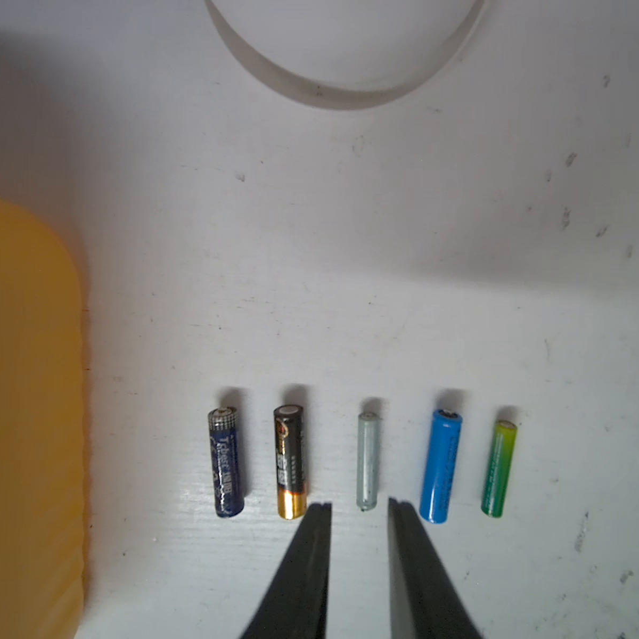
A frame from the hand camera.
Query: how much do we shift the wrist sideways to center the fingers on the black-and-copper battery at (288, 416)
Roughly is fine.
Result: 3cm left
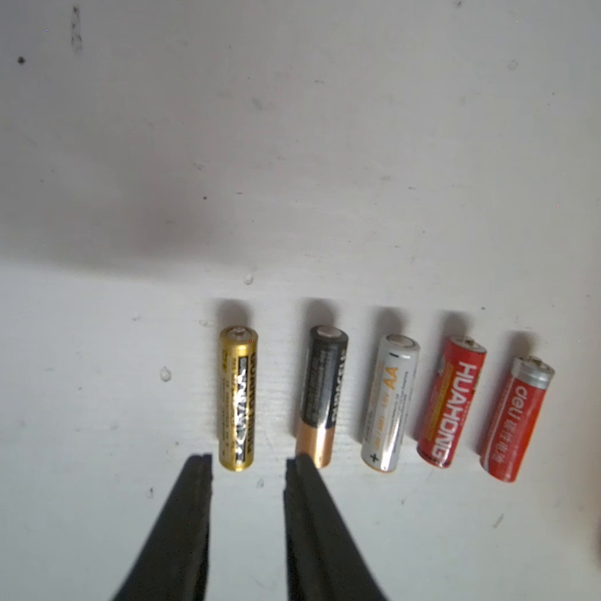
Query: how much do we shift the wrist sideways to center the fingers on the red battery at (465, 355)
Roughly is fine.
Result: 8cm right
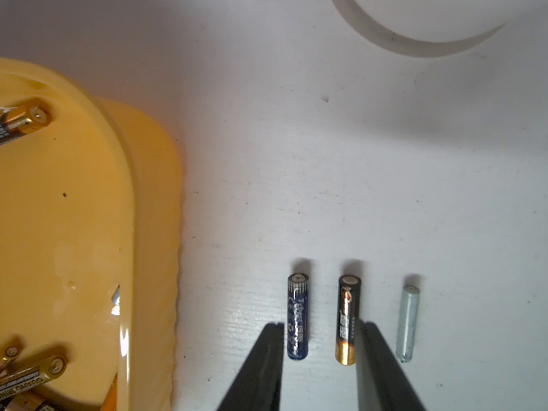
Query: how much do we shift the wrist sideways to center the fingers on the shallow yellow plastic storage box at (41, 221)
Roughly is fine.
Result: 18cm left
